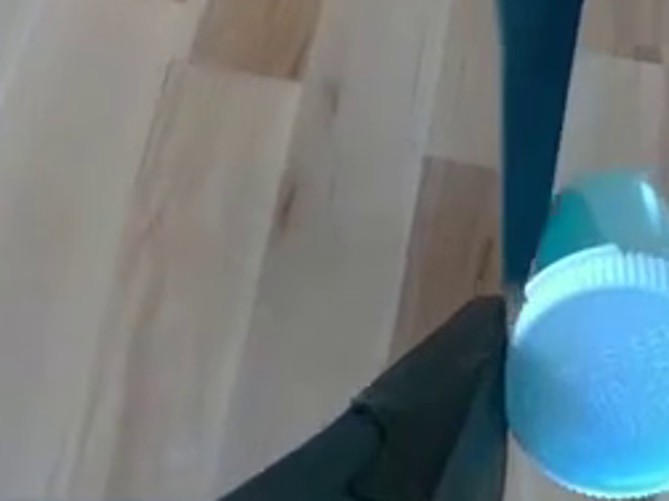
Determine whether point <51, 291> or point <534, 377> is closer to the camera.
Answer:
Should be point <534, 377>.
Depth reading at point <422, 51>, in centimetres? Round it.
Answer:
I'd estimate 29 cm.
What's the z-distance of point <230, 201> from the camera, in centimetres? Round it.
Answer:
Around 28 cm.
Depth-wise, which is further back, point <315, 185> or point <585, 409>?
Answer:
Point <315, 185>.
